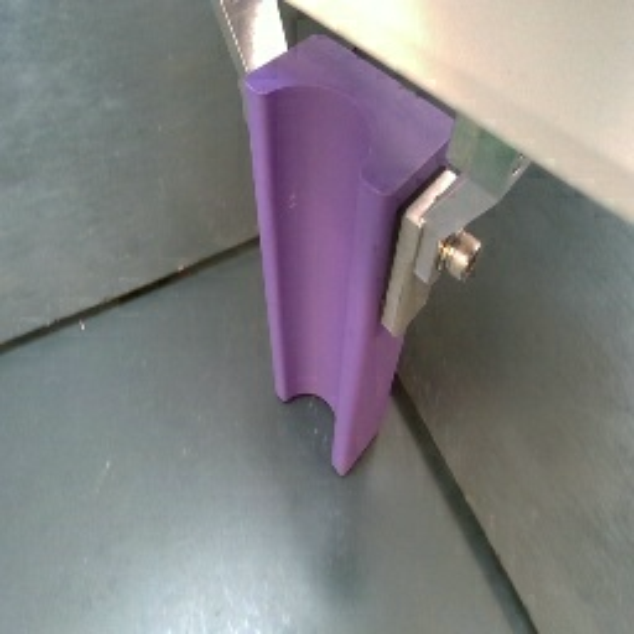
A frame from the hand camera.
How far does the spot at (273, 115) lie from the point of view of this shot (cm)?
12.5 centimeters
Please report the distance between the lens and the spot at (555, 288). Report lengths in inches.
7.5 inches
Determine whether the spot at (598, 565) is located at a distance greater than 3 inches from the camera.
yes
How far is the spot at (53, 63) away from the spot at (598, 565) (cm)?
35.9 centimeters
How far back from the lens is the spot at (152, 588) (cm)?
19.5 centimeters
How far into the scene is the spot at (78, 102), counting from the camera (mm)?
249 millimeters
